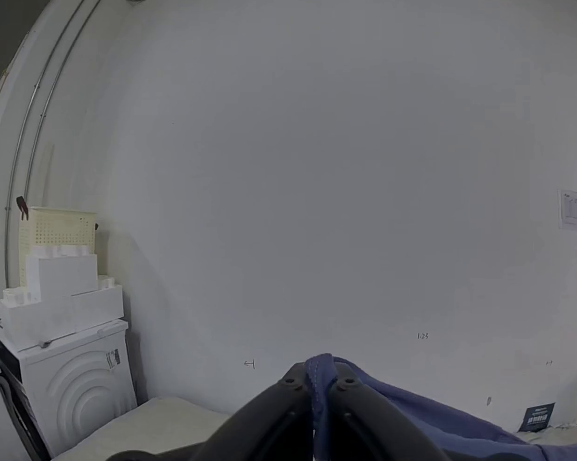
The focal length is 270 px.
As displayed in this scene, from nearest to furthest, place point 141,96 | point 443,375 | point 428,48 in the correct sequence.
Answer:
point 443,375 → point 428,48 → point 141,96

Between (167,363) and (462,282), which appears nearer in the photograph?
(462,282)

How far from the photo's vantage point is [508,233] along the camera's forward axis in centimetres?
74.8

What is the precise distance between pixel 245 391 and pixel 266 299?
430 millimetres

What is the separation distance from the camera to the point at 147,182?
1177mm

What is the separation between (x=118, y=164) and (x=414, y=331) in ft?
5.312

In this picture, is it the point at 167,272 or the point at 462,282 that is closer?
the point at 462,282

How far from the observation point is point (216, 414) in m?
0.935

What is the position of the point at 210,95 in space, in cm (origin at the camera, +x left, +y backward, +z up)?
(37.0, -110.8, 62.5)

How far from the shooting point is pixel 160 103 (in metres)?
1.198

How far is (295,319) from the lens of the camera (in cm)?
94.3

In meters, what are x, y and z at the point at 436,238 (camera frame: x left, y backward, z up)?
(-0.513, -0.825, -0.021)

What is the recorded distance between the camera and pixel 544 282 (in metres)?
0.686

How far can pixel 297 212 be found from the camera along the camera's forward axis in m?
0.964

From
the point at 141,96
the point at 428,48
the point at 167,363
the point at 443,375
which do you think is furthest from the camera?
the point at 141,96

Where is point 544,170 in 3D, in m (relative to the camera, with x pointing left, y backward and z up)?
(-1.007, -0.706, 0.271)

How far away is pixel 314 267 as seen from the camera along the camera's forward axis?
36.84 inches

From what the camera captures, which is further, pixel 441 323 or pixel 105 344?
pixel 105 344

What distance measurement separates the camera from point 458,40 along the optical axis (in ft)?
2.696

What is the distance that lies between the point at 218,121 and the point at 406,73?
2.657 ft

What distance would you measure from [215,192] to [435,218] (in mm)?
847

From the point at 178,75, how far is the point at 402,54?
3.555 feet

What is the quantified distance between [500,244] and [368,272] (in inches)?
20.35
